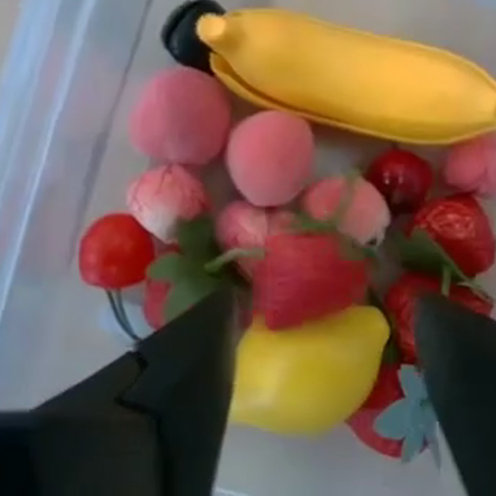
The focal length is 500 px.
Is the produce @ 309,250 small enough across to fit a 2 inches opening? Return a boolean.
True

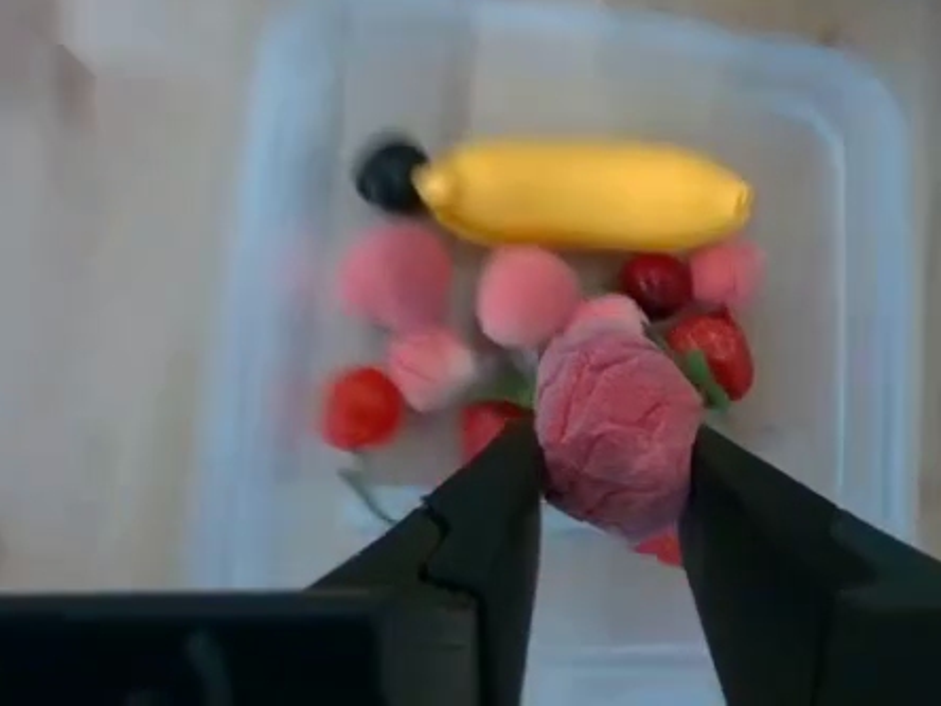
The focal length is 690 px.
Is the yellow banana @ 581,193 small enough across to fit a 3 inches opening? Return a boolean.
True

